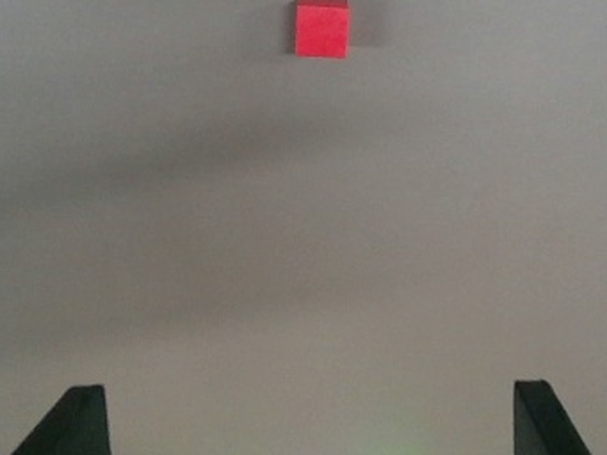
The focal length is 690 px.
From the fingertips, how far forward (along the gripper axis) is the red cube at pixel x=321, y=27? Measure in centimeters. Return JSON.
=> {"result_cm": 31.4}
